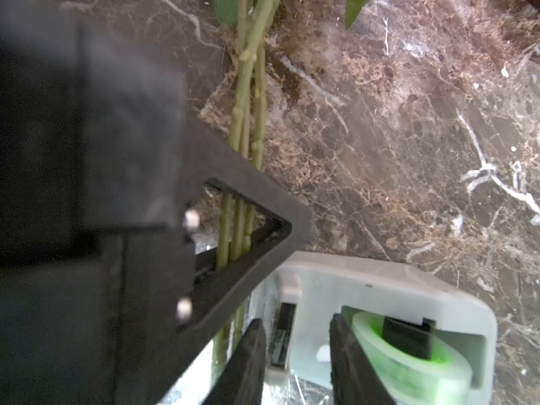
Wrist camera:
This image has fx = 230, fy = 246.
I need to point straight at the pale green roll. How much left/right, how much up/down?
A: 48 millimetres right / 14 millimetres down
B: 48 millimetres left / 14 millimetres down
A

